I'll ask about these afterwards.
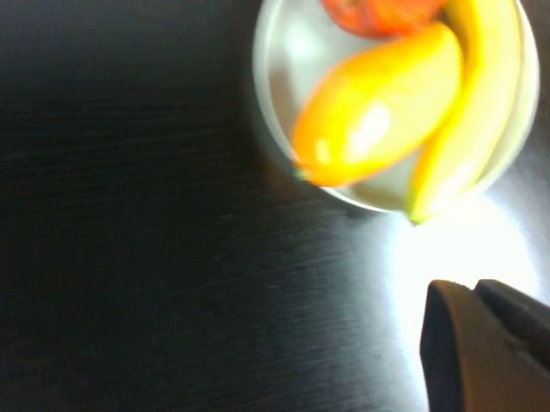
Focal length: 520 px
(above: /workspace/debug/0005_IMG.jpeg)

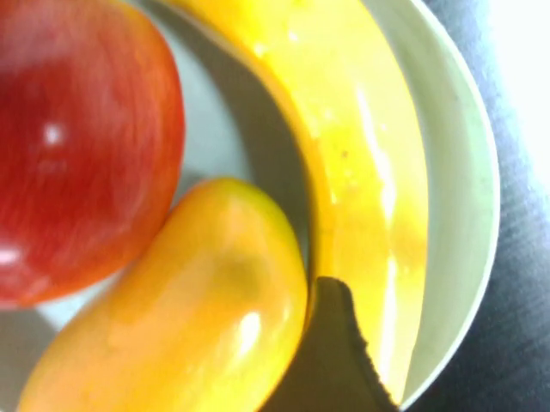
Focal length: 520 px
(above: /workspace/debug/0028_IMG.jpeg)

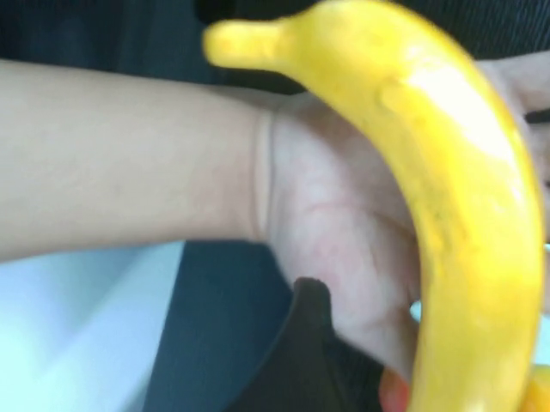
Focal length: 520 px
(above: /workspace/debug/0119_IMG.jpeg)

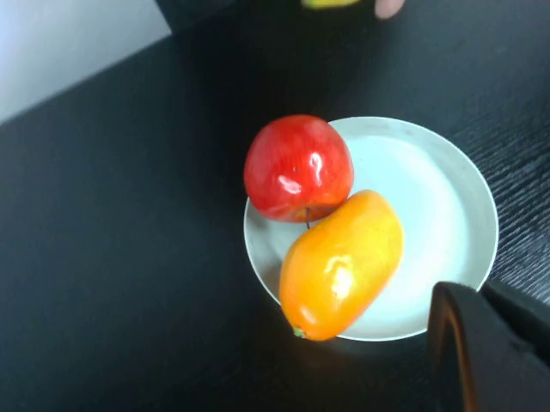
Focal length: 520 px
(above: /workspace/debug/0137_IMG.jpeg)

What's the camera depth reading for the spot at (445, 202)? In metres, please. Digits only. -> 0.394
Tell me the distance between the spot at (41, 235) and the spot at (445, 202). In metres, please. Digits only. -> 0.349
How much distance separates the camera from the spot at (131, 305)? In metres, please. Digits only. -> 0.419
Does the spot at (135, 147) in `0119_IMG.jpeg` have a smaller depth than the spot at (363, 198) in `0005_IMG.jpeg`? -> yes
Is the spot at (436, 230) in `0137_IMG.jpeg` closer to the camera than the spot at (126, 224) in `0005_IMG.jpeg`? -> no
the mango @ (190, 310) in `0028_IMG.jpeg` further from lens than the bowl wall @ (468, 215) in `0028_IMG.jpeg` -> no
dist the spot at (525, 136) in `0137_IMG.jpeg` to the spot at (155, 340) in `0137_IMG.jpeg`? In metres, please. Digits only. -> 0.326
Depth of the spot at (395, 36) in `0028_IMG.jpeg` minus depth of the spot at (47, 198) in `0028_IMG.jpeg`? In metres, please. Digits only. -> 0.033
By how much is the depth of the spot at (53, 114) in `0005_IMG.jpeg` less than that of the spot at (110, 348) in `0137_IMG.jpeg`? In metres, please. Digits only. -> 0.103
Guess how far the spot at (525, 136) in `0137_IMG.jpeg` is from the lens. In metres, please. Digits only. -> 0.405
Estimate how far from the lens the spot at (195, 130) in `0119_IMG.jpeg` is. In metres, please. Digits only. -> 0.215
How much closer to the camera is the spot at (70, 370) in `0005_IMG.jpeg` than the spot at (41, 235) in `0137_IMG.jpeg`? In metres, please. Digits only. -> 0.178
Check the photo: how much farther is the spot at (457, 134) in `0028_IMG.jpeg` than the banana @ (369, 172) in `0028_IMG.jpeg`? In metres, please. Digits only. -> 0.023
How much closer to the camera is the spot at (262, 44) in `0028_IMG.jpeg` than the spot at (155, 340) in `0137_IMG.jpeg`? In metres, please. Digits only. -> 0.267
